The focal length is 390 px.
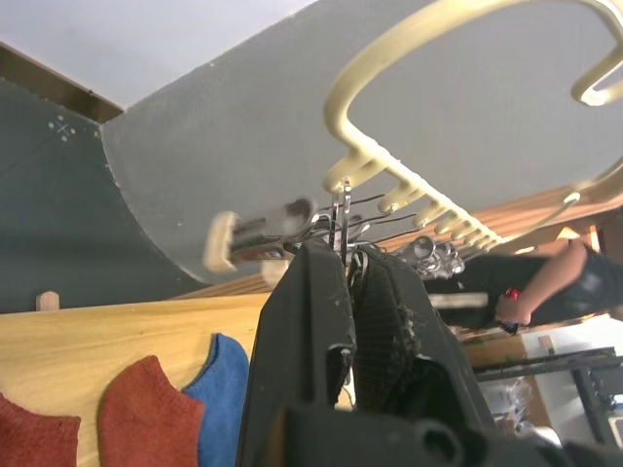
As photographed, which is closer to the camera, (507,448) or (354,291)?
(507,448)

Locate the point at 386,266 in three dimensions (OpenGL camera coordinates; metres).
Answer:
(0.016, -0.007, -0.082)

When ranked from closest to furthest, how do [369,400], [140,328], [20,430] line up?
[369,400] → [20,430] → [140,328]

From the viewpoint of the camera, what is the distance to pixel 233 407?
351 millimetres

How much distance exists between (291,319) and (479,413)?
34 mm

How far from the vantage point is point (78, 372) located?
0.258 meters

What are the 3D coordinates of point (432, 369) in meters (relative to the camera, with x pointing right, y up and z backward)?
(0.019, -0.022, -0.062)

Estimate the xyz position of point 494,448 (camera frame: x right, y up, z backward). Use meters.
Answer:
(0.025, -0.030, -0.052)

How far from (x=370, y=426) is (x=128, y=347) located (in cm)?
29.5

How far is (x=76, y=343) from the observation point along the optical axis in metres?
0.267

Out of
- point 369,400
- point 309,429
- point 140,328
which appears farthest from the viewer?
point 140,328

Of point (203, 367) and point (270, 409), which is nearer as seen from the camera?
point (270, 409)

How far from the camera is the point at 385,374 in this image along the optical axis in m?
0.066

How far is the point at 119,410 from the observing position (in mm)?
267

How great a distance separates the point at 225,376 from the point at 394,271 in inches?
12.72

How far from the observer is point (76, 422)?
24.2 centimetres

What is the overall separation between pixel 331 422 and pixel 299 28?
0.943 metres

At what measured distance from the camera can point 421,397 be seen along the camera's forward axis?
0.063 meters

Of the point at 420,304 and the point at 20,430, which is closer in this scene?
the point at 420,304

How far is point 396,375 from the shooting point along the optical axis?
0.064 metres

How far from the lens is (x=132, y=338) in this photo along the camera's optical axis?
302 mm

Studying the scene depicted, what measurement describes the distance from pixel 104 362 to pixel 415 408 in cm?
27.8

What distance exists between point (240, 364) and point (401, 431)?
0.355 metres
